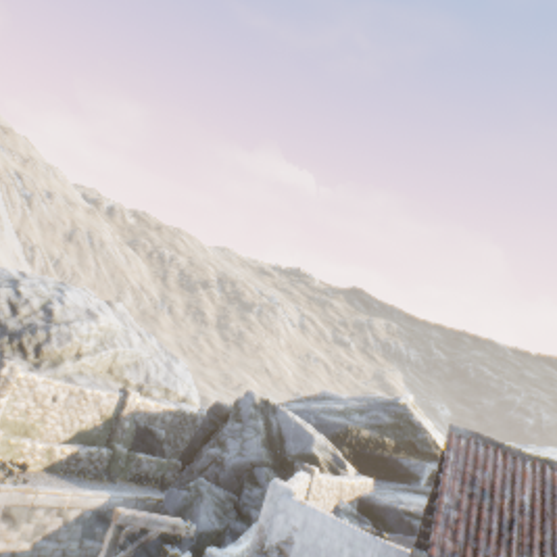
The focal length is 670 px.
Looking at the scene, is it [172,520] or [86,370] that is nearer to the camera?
[172,520]

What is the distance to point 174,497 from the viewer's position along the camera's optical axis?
26.7 meters

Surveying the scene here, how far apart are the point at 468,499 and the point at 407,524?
13.4 m

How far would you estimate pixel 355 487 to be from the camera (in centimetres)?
2853

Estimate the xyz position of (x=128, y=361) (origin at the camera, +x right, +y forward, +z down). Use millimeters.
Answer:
(-8119, 37713, 4192)

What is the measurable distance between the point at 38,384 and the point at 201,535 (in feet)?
26.2

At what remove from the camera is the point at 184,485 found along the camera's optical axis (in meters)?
28.0

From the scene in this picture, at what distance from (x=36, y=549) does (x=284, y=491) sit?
31.1 ft

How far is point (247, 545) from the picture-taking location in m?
22.0

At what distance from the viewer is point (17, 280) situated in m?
37.7

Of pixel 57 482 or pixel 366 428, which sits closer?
pixel 57 482

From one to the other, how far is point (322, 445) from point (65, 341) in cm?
1347

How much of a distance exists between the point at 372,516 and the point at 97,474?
35.1 ft

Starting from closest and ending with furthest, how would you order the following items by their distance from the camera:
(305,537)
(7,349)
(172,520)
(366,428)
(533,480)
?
(172,520)
(533,480)
(305,537)
(7,349)
(366,428)

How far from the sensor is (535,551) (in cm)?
1261

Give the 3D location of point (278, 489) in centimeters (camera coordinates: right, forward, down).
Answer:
(2, 1897, 539)

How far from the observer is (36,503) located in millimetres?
22847

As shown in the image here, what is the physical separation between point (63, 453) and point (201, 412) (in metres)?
8.28

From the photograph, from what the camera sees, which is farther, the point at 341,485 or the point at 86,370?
the point at 86,370

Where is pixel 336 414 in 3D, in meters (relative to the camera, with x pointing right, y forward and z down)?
(2.85, 33.78, 6.22)

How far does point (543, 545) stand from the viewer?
1273 cm

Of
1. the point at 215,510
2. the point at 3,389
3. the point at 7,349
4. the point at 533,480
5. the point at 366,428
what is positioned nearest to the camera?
the point at 533,480

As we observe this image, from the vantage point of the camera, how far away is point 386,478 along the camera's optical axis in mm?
32504
